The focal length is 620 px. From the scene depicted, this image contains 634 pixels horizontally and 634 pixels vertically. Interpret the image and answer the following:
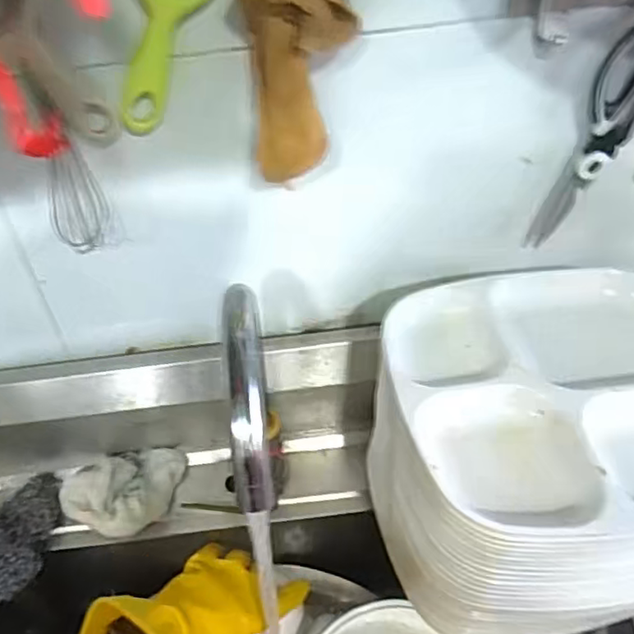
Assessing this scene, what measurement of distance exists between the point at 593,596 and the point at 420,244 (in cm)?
32.4

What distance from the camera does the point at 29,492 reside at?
60.8 cm

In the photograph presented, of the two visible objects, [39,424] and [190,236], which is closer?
[190,236]

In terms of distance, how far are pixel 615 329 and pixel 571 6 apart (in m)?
0.245

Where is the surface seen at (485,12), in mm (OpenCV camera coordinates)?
(113, -206, 449)

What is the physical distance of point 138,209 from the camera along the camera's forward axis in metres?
0.510

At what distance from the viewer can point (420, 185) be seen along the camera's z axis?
551mm

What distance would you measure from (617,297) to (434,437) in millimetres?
217

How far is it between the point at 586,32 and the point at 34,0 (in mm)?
372

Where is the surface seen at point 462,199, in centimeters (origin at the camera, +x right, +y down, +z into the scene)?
(12.7, -10.4, 57.2)

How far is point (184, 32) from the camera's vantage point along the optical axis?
0.412 meters

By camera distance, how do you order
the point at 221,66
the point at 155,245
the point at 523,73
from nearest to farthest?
the point at 221,66, the point at 523,73, the point at 155,245

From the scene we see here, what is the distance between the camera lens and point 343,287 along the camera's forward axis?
0.618 meters

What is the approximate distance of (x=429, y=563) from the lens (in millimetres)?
488

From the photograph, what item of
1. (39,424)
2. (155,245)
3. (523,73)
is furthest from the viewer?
(39,424)

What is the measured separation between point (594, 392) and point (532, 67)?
24.4 centimetres

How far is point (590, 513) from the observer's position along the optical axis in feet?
1.390

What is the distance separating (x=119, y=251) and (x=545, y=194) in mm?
379

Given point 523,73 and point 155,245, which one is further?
point 155,245

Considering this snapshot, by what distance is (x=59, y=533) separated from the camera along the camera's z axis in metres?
0.605

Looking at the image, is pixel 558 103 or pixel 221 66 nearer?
pixel 221 66

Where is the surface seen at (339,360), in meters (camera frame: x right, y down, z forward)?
(0.021, 0.045, 0.632)

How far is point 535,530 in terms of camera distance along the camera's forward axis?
0.424 metres
